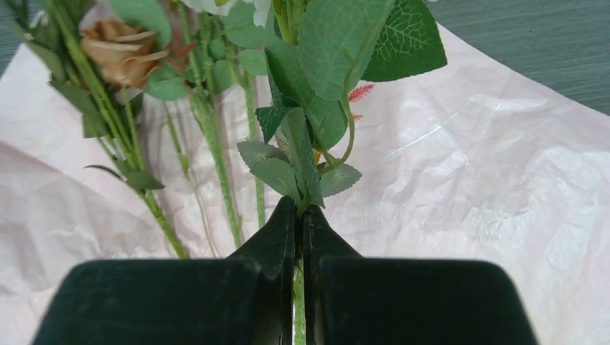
1. Depth of the spot at (x=236, y=180) from the viewer? Answer in a sentence.
Its depth is about 25.4 cm.
2. I'd like the distance from the camera to the spot at (x=63, y=200). Answer in a sentence.
Its depth is about 25.9 cm.
3. Does the gap between the lens and the spot at (x=6, y=225) exceed 40 cm? Return a boolean.
False
